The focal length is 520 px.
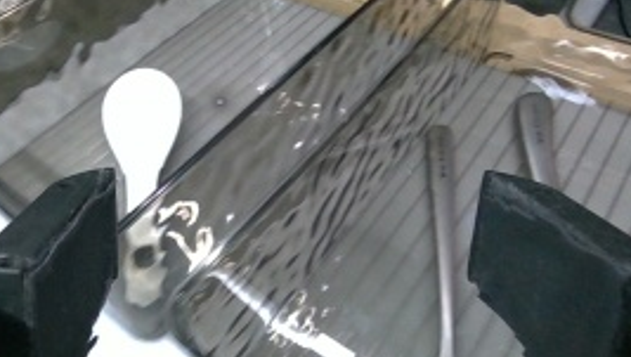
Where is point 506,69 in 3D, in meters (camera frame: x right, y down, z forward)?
(0.109, -0.064, 0.314)

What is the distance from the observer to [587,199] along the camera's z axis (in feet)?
0.84

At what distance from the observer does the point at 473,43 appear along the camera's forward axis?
0.28 meters

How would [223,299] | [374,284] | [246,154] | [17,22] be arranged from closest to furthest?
[223,299] < [246,154] < [374,284] < [17,22]

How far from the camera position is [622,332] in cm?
7.0

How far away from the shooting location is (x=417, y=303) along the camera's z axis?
0.22m

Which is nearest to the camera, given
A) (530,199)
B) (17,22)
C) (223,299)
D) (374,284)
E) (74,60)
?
(530,199)

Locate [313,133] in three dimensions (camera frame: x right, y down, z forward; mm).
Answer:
(-2, -21, 244)

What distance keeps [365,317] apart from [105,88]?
8.42 inches

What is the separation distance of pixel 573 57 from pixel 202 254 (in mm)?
227

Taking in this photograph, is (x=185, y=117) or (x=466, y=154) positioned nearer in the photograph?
(x=466, y=154)

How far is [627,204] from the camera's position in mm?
253

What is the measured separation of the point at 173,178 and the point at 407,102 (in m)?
0.12

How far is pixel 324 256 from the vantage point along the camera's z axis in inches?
9.20

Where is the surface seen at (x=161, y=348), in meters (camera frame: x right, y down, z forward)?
(-0.064, 0.070, 0.208)

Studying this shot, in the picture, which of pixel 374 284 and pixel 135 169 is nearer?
pixel 374 284

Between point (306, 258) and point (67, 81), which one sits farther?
point (67, 81)

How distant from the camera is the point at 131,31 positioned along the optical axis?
1.025ft

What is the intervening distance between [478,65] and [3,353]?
0.990ft

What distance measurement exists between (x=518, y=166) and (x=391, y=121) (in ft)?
0.26

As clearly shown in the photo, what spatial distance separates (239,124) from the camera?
0.18 meters

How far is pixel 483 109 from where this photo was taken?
293 millimetres

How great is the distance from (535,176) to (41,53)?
0.874ft
